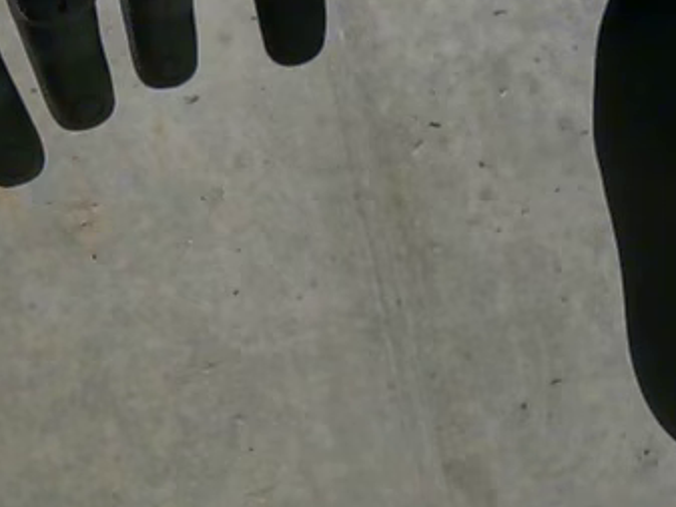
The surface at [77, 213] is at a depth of 26 inches.
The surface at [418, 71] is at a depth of 29 inches.
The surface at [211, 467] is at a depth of 26 inches.
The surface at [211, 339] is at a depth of 27 inches.
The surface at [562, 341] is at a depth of 29 inches.
